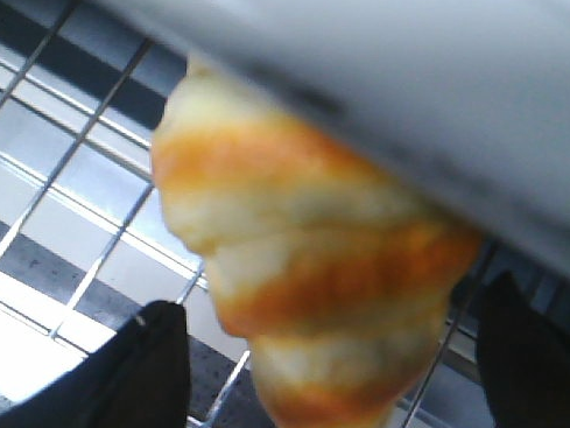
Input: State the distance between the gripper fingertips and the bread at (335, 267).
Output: ~0.015 metres
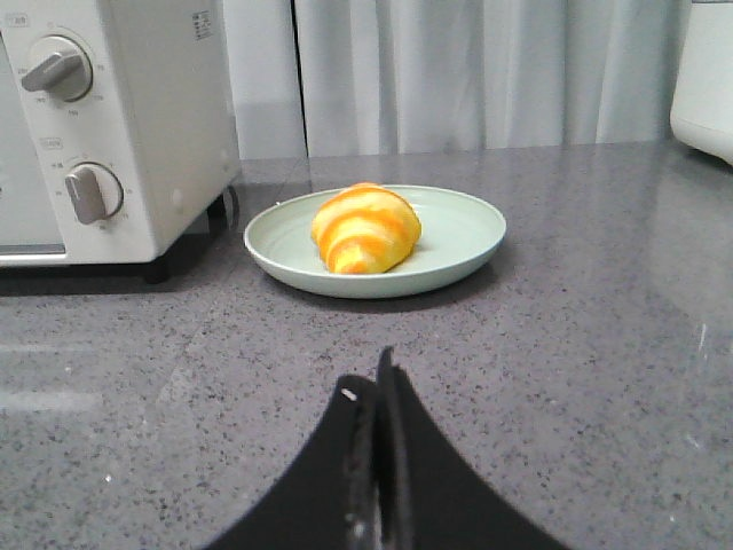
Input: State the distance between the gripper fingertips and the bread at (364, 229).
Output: ~0.278 metres
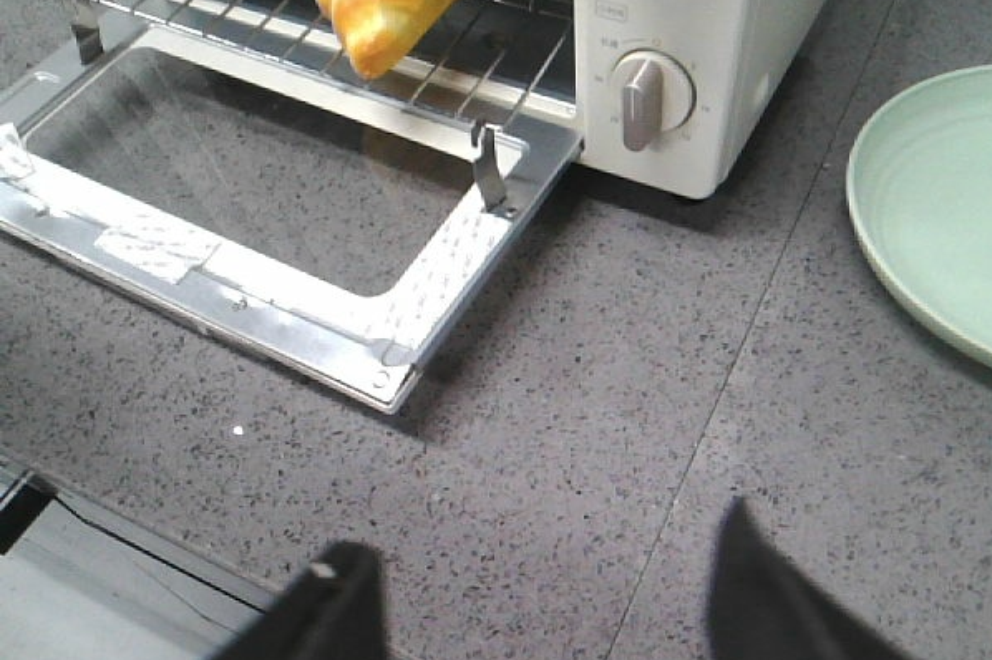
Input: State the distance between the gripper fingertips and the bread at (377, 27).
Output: ~0.288 metres
